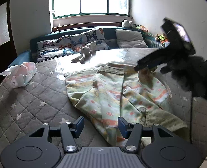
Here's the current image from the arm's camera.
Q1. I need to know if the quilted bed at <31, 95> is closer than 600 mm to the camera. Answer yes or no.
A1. yes

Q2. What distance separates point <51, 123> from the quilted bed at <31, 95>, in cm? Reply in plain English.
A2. The distance separating point <51, 123> and the quilted bed at <31, 95> is roughly 15.1 cm.

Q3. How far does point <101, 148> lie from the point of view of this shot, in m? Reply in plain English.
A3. From where the picture was taken, point <101, 148> is about 0.057 m away.

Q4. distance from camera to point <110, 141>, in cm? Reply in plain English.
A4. Measured from the camera, point <110, 141> is 16.9 cm away.

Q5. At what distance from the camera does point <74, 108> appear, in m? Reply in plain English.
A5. The distance between the lens and point <74, 108> is 0.250 m.

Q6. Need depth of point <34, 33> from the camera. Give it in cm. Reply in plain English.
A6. The range from the camera to point <34, 33> is 138.0 cm.

